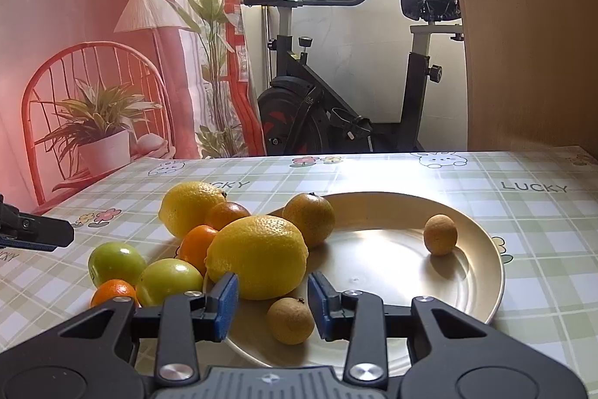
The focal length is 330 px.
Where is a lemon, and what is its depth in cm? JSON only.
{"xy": [264, 248], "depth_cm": 17.9}
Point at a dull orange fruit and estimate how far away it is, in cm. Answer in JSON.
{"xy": [115, 288], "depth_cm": 19.4}
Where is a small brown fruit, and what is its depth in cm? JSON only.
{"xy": [290, 321], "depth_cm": 15.7}
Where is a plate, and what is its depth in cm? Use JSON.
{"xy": [375, 250], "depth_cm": 23.1}
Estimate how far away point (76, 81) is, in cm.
61.1
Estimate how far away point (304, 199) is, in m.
0.24
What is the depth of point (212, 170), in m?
0.49
